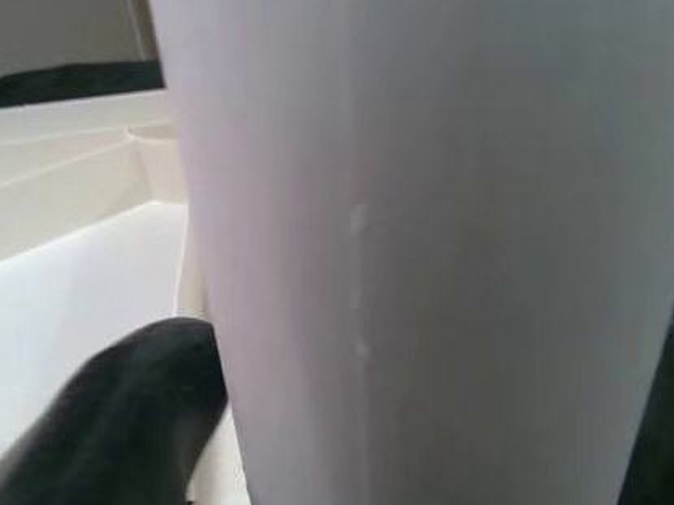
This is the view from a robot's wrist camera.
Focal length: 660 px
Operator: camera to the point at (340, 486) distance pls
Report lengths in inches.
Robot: 2 inches
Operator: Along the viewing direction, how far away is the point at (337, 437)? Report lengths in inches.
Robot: 2 inches
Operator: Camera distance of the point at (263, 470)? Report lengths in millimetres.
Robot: 65 millimetres
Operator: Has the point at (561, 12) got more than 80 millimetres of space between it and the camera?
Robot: nope
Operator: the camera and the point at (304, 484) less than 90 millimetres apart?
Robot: yep
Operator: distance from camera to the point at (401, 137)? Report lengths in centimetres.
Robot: 5 centimetres
